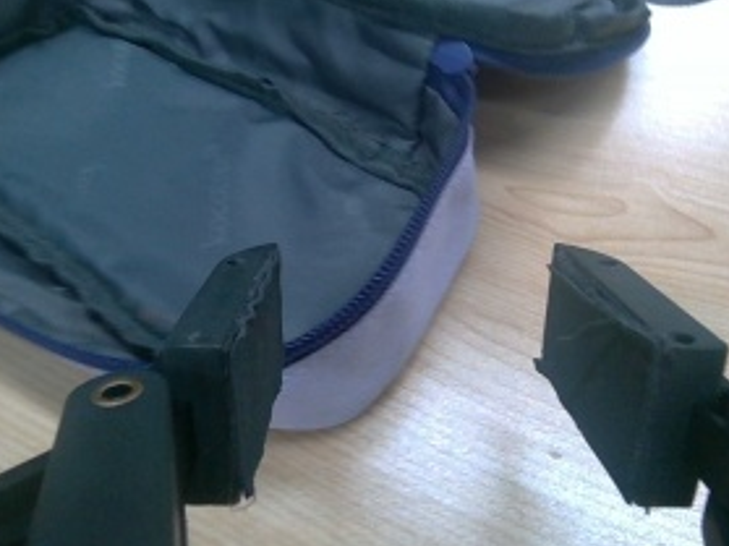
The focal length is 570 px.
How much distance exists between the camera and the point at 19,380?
0.17m

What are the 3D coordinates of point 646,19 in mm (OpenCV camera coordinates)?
(94, -84, 184)

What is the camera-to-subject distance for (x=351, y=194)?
7.11 inches

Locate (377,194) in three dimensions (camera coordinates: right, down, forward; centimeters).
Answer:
(0.4, -2.5, 18.0)

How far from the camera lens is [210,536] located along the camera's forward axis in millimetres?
141

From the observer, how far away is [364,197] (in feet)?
0.59

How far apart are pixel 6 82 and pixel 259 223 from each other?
132 mm

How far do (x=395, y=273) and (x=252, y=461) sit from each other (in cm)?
5.9

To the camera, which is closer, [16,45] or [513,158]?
[513,158]

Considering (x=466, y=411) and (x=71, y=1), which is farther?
(x=71, y=1)

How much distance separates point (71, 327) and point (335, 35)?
0.12m

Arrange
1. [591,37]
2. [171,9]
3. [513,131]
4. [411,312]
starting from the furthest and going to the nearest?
[171,9]
[513,131]
[591,37]
[411,312]

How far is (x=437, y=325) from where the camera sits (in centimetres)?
16.2

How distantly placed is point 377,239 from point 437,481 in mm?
71

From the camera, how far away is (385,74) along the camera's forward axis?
0.18 m

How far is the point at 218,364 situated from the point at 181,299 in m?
0.10

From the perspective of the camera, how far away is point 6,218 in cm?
19.2

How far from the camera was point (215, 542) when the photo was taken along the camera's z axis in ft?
0.46

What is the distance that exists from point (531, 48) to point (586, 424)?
120 mm

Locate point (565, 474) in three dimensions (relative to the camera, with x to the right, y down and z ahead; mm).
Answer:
(49, 49, 139)

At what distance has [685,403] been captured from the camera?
0.235 ft

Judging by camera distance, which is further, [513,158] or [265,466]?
[513,158]

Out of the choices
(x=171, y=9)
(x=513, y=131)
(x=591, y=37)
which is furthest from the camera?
(x=171, y=9)
